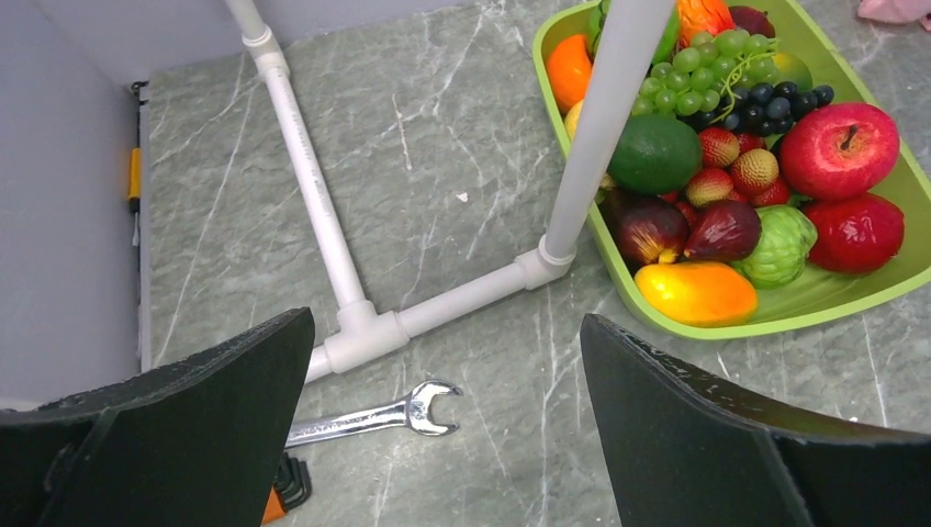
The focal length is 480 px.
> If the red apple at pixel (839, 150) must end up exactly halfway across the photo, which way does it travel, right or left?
left
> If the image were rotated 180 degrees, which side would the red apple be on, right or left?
left
